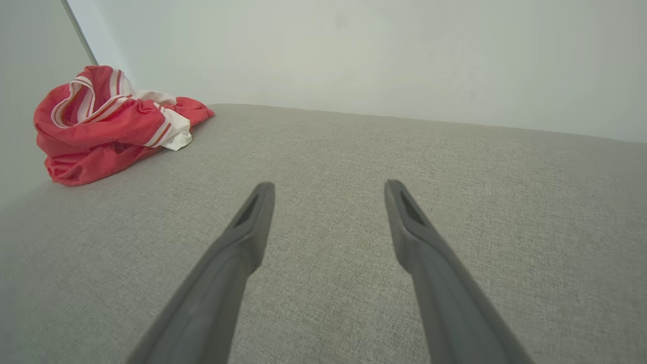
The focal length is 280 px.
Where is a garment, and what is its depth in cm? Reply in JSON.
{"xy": [98, 133], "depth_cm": 33.6}
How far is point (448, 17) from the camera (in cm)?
46.9
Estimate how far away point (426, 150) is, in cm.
32.0
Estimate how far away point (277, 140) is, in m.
0.383
